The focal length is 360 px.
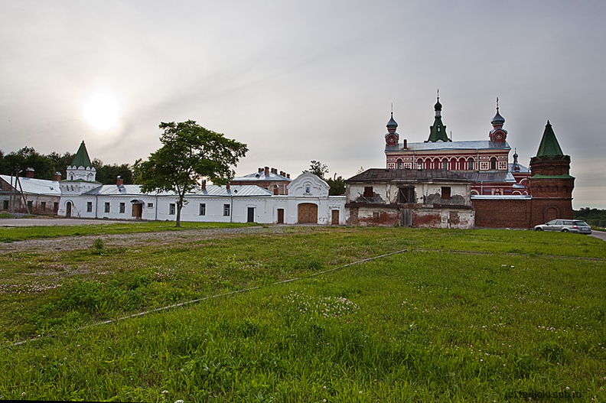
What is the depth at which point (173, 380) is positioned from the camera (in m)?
3.13

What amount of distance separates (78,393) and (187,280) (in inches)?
182

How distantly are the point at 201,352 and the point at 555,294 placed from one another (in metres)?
6.44

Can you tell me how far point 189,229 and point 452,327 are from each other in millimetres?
25735

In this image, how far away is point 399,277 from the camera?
314 inches

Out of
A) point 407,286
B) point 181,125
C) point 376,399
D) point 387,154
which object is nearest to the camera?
point 376,399

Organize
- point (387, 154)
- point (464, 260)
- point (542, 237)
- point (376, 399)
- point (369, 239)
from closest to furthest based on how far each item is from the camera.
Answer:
point (376, 399) → point (464, 260) → point (369, 239) → point (542, 237) → point (387, 154)

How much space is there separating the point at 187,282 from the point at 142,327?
2.82m

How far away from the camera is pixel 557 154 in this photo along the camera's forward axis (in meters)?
37.2

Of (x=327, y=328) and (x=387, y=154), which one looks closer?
(x=327, y=328)

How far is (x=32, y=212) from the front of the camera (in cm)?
5369

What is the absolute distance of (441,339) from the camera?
13.6ft

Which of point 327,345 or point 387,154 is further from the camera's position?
point 387,154

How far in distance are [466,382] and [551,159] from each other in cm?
4208

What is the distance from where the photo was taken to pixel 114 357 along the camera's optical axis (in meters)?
3.62

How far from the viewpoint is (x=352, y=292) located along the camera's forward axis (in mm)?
6488

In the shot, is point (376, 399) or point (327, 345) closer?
point (376, 399)

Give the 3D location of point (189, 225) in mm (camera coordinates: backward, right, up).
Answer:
(-35062, -11217, -2342)

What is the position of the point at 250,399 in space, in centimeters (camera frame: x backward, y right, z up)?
(-284, -42, -158)

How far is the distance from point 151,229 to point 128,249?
13913 millimetres

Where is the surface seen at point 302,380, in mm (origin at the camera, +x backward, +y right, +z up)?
(-3178, -3, -1602)

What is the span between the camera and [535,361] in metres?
3.50

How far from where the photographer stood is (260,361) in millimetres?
3516
